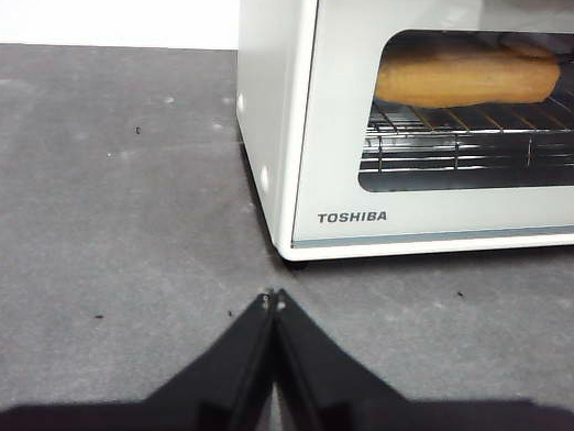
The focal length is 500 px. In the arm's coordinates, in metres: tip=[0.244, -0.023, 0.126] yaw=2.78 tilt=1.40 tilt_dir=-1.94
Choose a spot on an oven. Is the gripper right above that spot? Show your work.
Oven: pixel (288, 107)
Spot straight below the gripper: below the picture
Gap right in the picture ~ 0.007 m
Gap up in the picture ~ 0.138 m
Picture right, in the arm's axes = (cos(yaw), sin(yaw)) = (cos(2.78), sin(2.78)) = (-0.935, 0.354)
Picture up, in the arm's axes = (-sin(yaw), cos(yaw)) = (-0.354, -0.935)
Move = gap right * picture right + gap up * picture up = 0.007 * (-0.935, 0.354) + 0.138 * (-0.354, -0.935) = (-0.055, -0.127) m
Target = tip + move = (0.244, -0.023) + (-0.055, -0.127) = (0.189, -0.150) m
Length of the move = sqrt((-0.055)**2 + (-0.127)**2) = 0.138 m
Lined up (within 0.02 m)? 0.138 >= 0.02, so no
